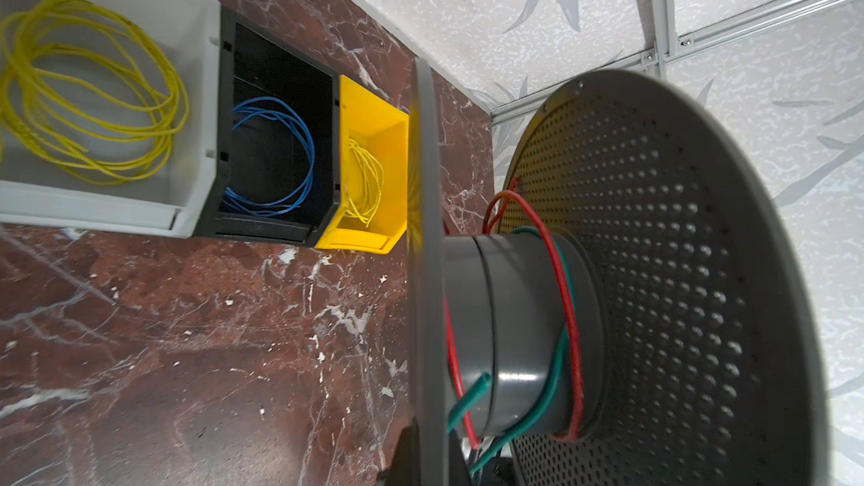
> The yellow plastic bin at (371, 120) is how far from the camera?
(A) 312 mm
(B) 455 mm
B
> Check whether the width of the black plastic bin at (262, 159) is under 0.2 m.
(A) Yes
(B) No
A
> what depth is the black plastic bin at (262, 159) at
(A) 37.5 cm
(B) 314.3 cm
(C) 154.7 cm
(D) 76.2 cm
A
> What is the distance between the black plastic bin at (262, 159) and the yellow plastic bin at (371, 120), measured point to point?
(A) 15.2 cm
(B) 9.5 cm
A
